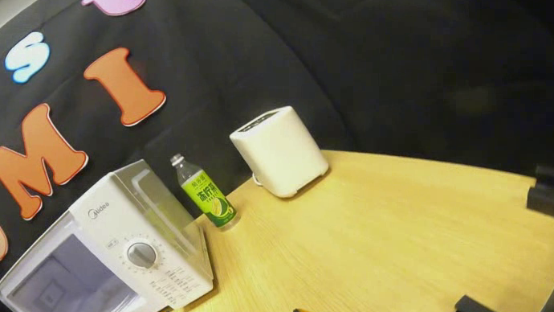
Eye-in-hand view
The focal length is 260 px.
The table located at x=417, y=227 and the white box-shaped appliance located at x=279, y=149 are 12 inches apart.
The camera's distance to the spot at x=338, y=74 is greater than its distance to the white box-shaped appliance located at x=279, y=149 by 16 inches.
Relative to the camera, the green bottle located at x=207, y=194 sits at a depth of 21 inches.
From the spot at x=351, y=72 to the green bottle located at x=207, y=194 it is 26 inches.
